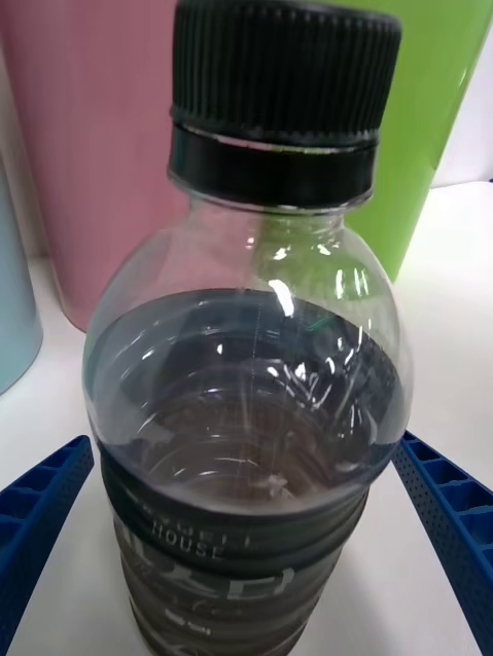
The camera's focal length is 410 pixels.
The range from the camera to the spot at pixel x=54, y=99 is 18.9 centimeters.
Looking at the spot at pixel x=68, y=538 and the spot at pixel x=81, y=223, the camera sits closer to the spot at pixel x=68, y=538.
Between the spot at pixel x=465, y=390 and the spot at pixel x=472, y=275, the one that comes first in depth is the spot at pixel x=465, y=390.
A string stretched from the spot at pixel x=54, y=99 to the spot at pixel x=81, y=223 would measure 6.2 centimeters.
